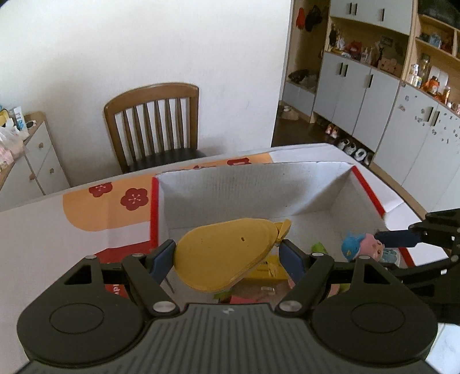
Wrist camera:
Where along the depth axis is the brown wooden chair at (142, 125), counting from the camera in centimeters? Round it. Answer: 96
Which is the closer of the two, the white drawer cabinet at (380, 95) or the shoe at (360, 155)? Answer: white drawer cabinet
